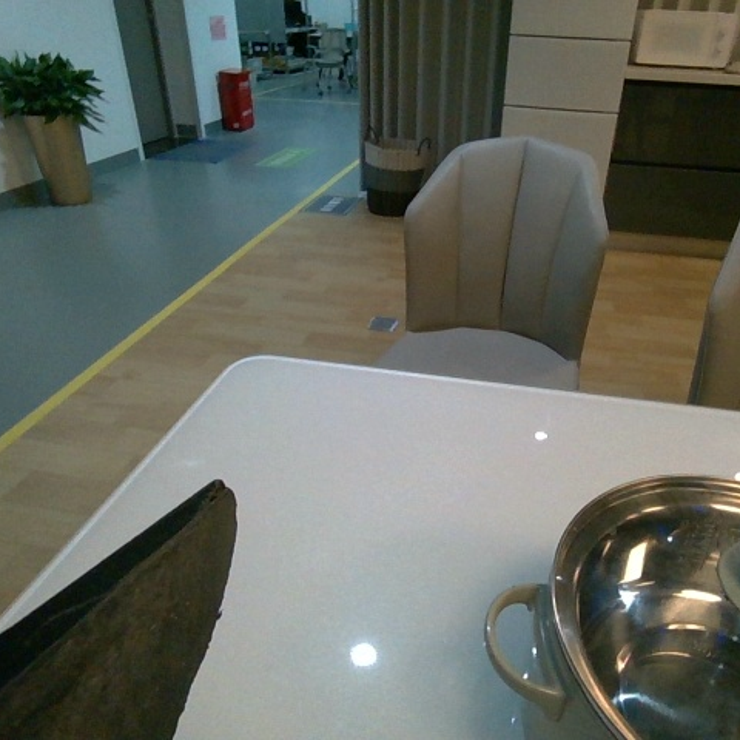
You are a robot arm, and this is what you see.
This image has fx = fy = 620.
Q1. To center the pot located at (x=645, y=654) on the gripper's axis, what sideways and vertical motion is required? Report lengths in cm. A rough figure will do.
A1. 14 centimetres right, 30 centimetres down

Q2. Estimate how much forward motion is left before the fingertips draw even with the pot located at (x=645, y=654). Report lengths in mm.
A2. 192 millimetres

